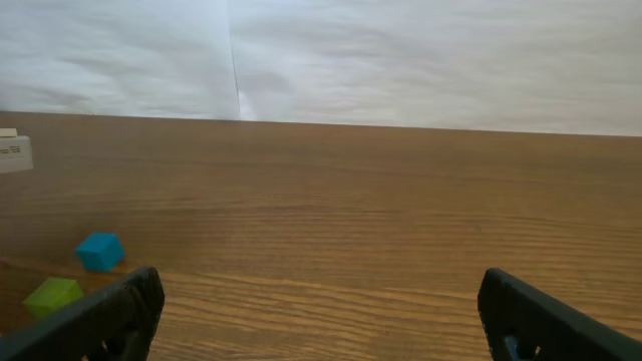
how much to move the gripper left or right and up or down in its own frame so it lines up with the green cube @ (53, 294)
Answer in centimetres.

left 22.1 centimetres, then down 13.3 centimetres

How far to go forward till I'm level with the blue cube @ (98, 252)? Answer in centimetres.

about 16.9 centimetres

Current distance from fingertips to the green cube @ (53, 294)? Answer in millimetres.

about 283 millimetres

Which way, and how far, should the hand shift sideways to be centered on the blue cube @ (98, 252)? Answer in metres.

left 0.217 metres

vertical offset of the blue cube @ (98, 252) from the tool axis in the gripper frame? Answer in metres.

down 0.134 metres

